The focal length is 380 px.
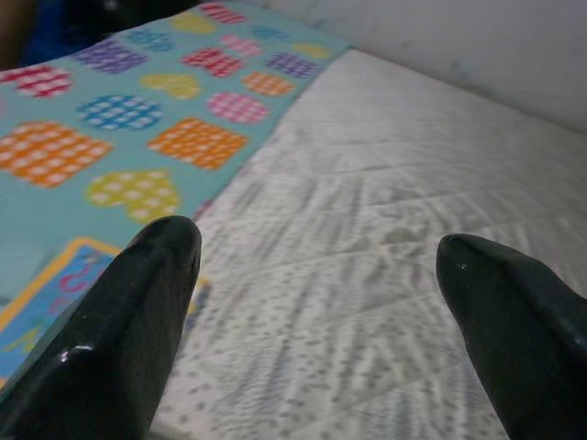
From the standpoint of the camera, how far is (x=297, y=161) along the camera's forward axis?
69.5 centimetres

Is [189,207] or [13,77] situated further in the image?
[13,77]

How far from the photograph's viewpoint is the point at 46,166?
0.527 metres

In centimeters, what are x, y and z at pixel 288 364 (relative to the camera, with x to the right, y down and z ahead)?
(-1.0, 15.5, 40.0)

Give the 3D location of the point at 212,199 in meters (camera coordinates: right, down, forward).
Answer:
(-0.130, -0.032, 0.563)

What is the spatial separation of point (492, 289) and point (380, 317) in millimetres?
418

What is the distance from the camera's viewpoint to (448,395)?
416 millimetres

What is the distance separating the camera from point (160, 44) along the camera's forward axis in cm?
91.6

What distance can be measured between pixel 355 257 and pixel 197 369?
0.889 feet

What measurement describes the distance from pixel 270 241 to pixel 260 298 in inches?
3.88

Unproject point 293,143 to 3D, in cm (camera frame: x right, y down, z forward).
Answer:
(-0.8, -15.4, 74.0)

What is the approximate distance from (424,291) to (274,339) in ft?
0.772

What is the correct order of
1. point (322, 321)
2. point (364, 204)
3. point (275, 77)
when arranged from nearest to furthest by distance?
point (322, 321), point (364, 204), point (275, 77)

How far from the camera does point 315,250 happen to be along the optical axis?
0.535m

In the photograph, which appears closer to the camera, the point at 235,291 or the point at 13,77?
the point at 235,291

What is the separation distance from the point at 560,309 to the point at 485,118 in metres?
1.225

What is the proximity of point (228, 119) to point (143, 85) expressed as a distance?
0.195 m

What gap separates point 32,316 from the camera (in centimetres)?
35.8

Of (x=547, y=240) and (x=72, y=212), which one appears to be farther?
(x=547, y=240)

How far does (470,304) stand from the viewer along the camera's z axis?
0.280 ft

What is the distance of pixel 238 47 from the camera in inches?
40.14

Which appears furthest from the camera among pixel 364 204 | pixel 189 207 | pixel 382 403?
pixel 364 204

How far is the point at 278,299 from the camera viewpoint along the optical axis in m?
0.459
